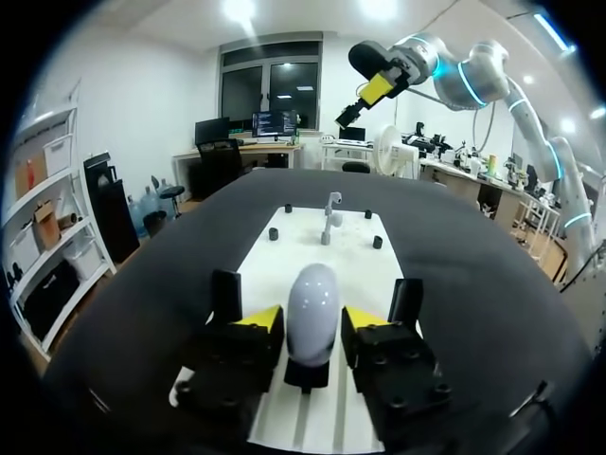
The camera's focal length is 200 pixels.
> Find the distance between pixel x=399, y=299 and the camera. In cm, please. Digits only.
11.2
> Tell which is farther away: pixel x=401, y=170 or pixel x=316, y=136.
pixel x=316, y=136
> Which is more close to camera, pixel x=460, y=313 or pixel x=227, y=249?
pixel x=460, y=313
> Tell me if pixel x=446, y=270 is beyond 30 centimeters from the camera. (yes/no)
No
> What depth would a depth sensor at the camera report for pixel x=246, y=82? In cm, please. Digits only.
229.7
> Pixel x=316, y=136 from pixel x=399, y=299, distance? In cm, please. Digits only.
259.6
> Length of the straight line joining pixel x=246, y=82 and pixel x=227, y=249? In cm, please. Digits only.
322.2
